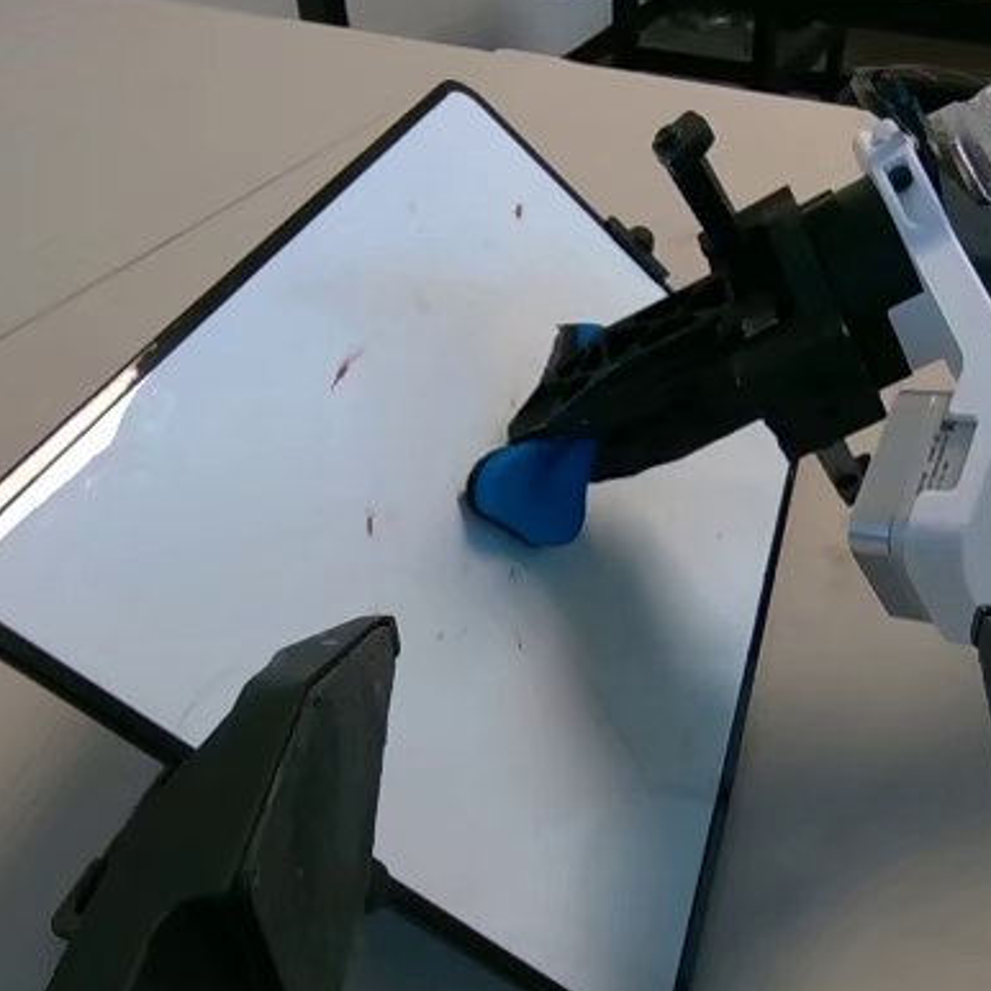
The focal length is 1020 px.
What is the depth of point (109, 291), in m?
0.523
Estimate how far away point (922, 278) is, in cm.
24.1
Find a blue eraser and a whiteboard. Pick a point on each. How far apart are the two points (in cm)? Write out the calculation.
Blue eraser: pixel (527, 486), depth: about 30.5 cm
Whiteboard: pixel (255, 489), depth: about 25.3 cm
Offset in the image plane: about 6.4 cm
Depth offset = 30.5 - 25.3 = 5.2 cm
Total distance = sqrt(offset in the image plane^2 + depth offset^2) = sqrt(6.4^2 + 5.2^2) = 8.2 cm
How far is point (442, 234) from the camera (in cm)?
33.9
